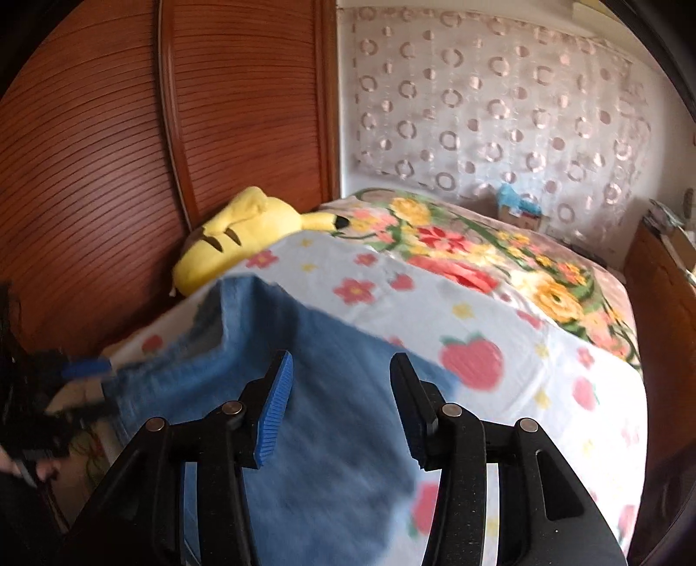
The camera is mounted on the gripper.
### Guess how far the jeans at (339, 435) is from the lens. In centimetres, please.
18.4 cm

### Where in the image do you see a floral bedspread, and how far from the camera (in centimetres)?
(500, 261), 88.5 cm

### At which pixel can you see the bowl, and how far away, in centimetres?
No bowl visible

### Which is at less depth: point (296, 189) or point (145, 203)?
Point (145, 203)

